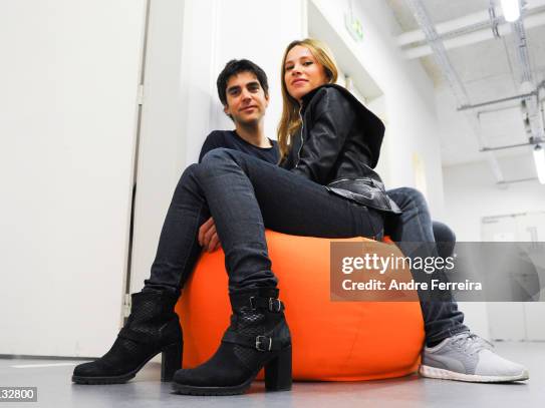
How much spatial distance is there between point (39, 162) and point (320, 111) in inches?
52.9

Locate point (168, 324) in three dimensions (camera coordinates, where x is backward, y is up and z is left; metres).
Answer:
(-1.22, -0.31, 0.27)

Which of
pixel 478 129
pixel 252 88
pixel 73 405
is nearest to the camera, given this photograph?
pixel 73 405

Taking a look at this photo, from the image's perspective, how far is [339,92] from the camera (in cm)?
151

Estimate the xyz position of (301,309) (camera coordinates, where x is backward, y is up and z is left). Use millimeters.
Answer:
(-1269, -281, -78)

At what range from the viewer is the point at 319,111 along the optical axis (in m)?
1.49

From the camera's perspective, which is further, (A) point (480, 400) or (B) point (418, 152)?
(B) point (418, 152)

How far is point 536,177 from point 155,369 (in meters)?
8.74

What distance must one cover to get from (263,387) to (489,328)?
7.79 meters

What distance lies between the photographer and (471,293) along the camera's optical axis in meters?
4.54

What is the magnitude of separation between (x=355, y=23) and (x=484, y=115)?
4.12 m

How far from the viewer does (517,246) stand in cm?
803

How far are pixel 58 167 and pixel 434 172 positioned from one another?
470 cm

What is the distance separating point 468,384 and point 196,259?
2.63 feet

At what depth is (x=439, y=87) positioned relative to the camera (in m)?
6.61

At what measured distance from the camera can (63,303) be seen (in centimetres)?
197

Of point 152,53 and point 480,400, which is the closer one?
point 480,400

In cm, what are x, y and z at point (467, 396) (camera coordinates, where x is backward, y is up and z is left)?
(-104, -42, -43)

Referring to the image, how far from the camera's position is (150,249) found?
186cm

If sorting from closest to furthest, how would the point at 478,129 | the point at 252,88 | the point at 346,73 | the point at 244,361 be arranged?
the point at 244,361 → the point at 252,88 → the point at 346,73 → the point at 478,129

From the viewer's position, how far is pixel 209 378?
3.25 feet

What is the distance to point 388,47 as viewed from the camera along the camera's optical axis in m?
4.83
